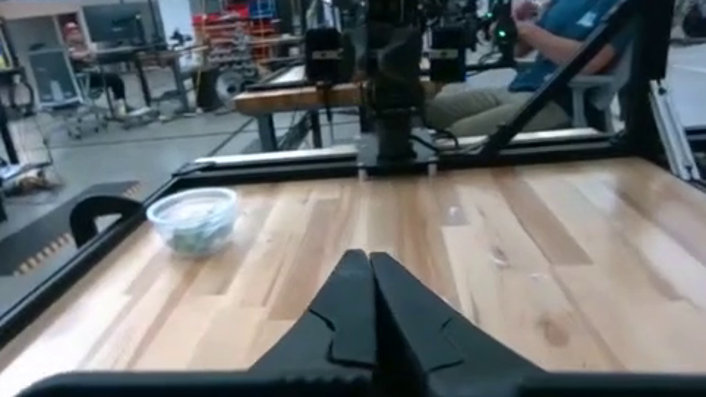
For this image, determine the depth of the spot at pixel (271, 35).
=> About 438 cm.
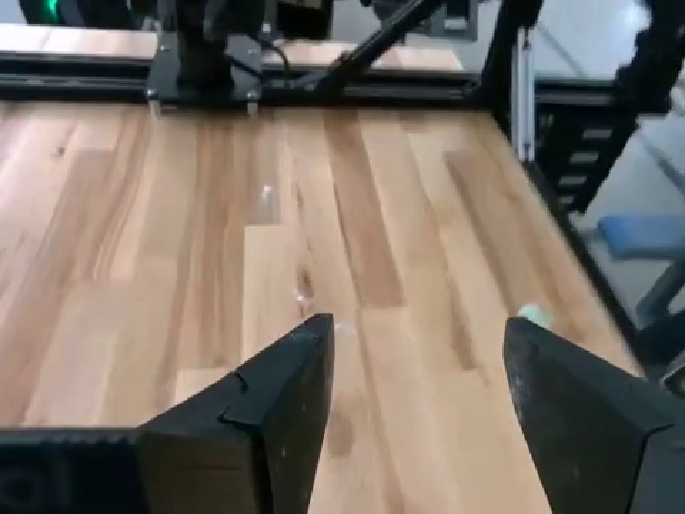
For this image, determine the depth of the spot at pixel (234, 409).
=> About 7 cm.
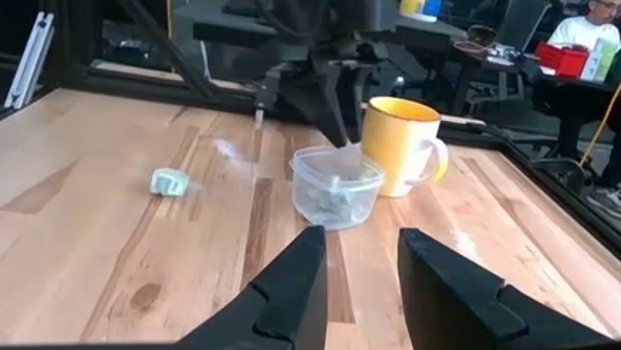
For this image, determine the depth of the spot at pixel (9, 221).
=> About 39 cm.
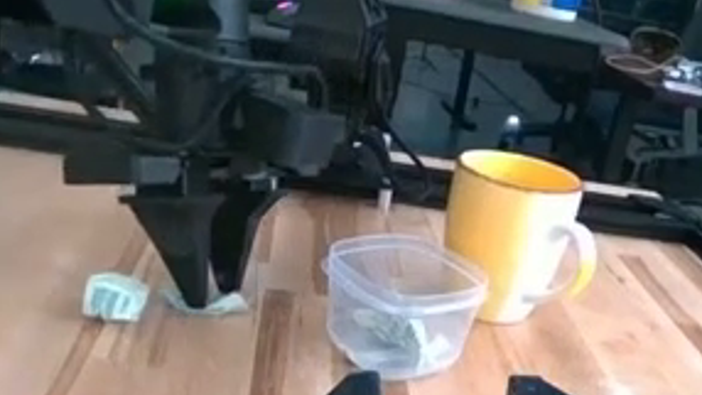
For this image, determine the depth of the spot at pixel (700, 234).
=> About 78 cm.
